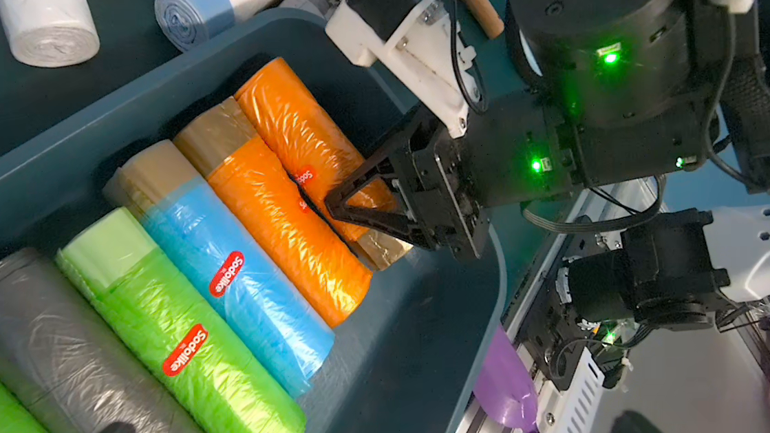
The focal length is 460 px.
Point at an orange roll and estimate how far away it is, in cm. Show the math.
Position in the image: (220, 143)
Endpoints: (199, 116), (357, 306)
Apparent size = sqrt((357 - 199)^2 + (306 - 116)^2) = 247 px
True size ≈ 14.2 cm
Distance from the camera = focal length * true size / apparent size = 460 * 14.2 / 247 = 26.4 cm
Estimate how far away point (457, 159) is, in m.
0.248
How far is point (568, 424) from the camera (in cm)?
42.6
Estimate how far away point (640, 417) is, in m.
0.089
